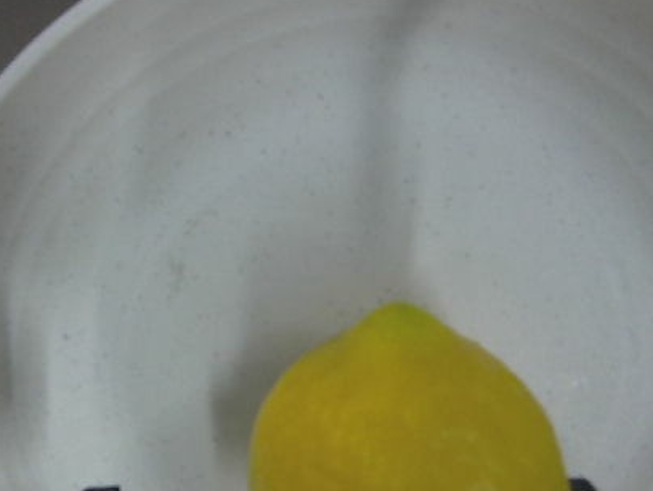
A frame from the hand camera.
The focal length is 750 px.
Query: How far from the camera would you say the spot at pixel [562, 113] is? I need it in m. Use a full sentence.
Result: The range from the camera to the spot at pixel [562, 113] is 0.154m.
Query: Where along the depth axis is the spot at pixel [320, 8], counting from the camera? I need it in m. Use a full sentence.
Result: The spot at pixel [320, 8] sits 0.139m from the camera.
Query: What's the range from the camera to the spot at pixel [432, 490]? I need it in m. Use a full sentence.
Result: The z-distance from the camera to the spot at pixel [432, 490] is 0.118m.
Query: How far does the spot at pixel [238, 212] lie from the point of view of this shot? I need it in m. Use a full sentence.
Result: From the lens, the spot at pixel [238, 212] is about 0.155m away.
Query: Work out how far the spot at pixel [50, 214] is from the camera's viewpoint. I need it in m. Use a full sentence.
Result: The spot at pixel [50, 214] lies at roughly 0.145m from the camera.
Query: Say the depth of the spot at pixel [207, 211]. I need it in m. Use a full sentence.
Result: The spot at pixel [207, 211] is at a depth of 0.154m.
